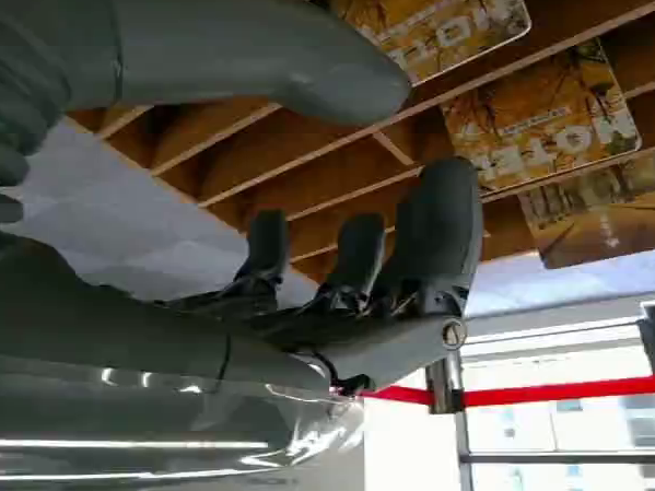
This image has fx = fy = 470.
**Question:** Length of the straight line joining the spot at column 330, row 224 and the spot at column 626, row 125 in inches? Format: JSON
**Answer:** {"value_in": 6.2}

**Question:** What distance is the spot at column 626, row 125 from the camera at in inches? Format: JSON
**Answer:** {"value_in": 6.1}

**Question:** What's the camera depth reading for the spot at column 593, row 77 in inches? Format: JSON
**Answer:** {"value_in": 6.4}

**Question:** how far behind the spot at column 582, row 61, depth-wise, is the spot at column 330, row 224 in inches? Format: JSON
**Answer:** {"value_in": 4.2}

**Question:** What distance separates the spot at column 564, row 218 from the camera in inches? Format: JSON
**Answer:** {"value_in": 8.3}

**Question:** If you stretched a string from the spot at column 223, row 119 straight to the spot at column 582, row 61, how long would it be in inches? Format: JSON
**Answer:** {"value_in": 6.0}

